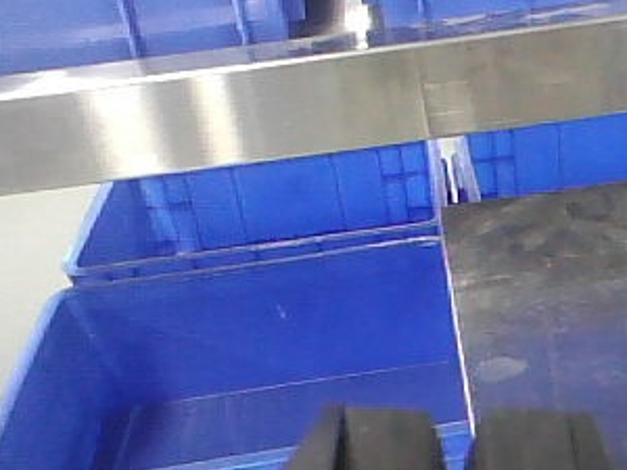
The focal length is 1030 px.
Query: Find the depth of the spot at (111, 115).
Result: 59.7 cm
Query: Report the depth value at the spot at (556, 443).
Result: 10.6 cm
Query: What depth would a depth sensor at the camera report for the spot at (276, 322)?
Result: 114.7 cm
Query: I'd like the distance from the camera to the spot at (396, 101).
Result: 58.3 cm
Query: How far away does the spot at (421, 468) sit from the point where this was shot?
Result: 10.6 cm
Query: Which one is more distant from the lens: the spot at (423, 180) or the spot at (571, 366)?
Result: the spot at (423, 180)
